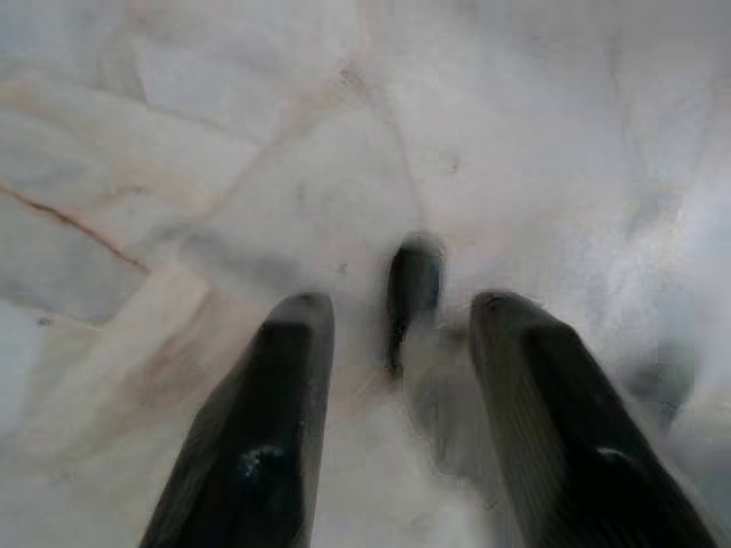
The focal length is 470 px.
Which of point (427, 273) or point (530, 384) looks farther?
point (427, 273)

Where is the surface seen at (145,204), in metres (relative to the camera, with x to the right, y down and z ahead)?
(-0.323, -0.090, 0.656)

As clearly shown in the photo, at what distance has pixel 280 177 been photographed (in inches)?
25.63

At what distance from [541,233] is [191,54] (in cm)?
56.4

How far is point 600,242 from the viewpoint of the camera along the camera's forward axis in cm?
65.9

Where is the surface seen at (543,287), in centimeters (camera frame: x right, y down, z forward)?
(24.6, 2.7, 65.4)

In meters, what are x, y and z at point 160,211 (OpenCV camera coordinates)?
(-0.301, -0.081, 0.654)

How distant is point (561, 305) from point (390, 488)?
35.5 centimetres

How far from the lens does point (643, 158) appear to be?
0.664 m

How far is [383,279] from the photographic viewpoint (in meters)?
0.647

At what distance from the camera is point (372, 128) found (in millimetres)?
653

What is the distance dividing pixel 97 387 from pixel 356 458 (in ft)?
1.270

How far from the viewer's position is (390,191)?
25.61 inches

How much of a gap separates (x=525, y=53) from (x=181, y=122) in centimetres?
50.5

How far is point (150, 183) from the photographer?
65.5 cm

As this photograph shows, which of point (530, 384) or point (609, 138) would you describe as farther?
point (609, 138)

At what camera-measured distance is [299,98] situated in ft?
2.145

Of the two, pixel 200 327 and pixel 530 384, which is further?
pixel 200 327

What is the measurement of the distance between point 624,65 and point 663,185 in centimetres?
18.3

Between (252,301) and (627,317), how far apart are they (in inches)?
21.18

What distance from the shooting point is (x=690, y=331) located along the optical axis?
660 mm
